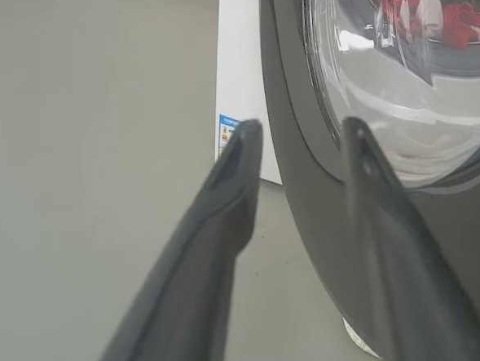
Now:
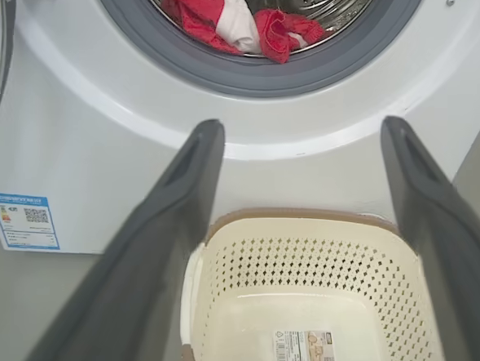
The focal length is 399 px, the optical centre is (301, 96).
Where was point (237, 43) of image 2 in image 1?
[425, 28]
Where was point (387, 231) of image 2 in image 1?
out of view
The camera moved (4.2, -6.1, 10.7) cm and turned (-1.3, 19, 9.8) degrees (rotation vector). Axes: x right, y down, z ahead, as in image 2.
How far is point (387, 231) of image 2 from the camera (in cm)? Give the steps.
Match in image 1: out of view, so can't triangulate
Depth ~ 55.5 cm
